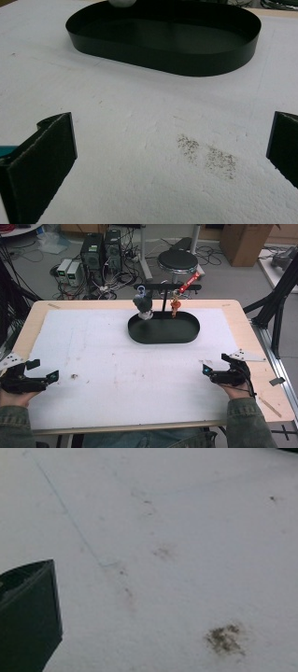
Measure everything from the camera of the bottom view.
Prompt: Am I right that the surface at (199,592) is closer to the camera than the surface at (96,485), or not? Return JSON.
Response: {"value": true}

Prompt: Guess how far the surface at (221,631) is from the lens. Give it in cm. A rough figure will do. Return JSON.
Response: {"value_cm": 19}

Prompt: how far away is the surface at (72,535) from the camera in this shot
Give it in cm. A rough figure will do. Return JSON.
Response: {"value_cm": 23}

Prompt: closest to cam between the surface at (139,535) and the surface at (149,456)? Return JSON.
Response: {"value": "surface at (139,535)"}

Prompt: Depth reading at the surface at (119,503), in cm? A rough figure will do. Return JSON.
Response: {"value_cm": 26}

Prompt: Kindly provide the distance between the surface at (72,535) and the surface at (139,535). Give it in cm. A rough figure will do. Return JSON.
Response: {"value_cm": 5}

